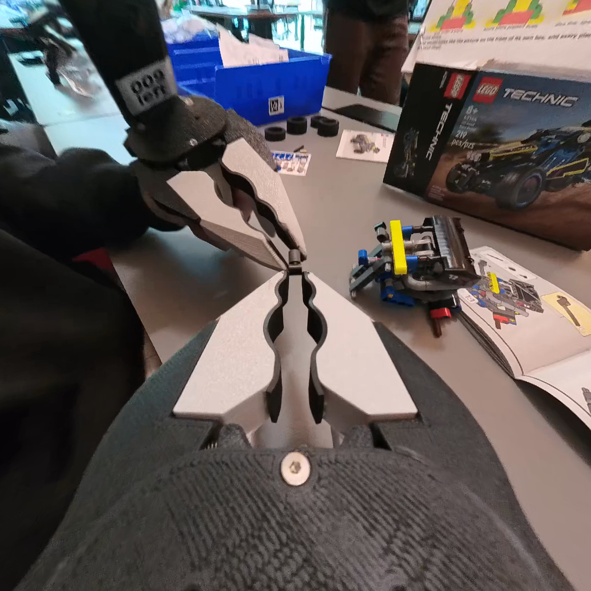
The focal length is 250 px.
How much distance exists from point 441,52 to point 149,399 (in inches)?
24.01

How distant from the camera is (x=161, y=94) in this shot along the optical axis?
18.0cm

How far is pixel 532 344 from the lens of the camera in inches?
7.86

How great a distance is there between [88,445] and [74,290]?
133 mm

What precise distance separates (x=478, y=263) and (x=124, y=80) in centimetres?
33.9

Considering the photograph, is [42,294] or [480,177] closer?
[42,294]

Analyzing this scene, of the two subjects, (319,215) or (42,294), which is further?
(319,215)

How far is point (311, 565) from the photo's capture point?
0.038 metres

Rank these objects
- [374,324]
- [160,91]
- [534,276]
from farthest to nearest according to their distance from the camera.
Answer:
[534,276] > [160,91] > [374,324]

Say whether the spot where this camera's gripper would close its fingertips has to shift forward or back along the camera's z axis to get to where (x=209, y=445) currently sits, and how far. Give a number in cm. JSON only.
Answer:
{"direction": "back", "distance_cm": 9.3}

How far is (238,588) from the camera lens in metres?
0.037

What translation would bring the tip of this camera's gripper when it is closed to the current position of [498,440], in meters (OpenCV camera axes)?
(0.134, 0.111, 0.011)

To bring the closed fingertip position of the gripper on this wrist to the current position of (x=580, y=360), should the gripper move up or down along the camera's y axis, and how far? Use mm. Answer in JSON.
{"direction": "down", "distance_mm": 64}

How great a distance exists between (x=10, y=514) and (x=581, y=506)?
0.315 m

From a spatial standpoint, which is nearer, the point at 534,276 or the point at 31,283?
the point at 31,283

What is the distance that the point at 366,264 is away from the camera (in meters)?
0.220

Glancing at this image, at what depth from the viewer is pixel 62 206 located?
0.243 meters

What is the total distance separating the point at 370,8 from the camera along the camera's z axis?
95.3 cm

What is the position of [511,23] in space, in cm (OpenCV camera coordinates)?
(30.1, -38.0, 34.6)

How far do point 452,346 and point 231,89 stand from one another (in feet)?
1.867

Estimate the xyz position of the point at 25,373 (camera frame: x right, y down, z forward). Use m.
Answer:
(-0.172, 0.050, 0.158)

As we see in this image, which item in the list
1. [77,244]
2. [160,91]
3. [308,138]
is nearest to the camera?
[160,91]

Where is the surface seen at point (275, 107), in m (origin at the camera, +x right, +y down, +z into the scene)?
(-0.043, -0.416, 0.548)

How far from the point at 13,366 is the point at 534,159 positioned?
1.583ft

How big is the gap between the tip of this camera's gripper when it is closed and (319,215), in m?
0.204

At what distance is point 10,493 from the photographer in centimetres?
13.3

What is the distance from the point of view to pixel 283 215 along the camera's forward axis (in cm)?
16.1
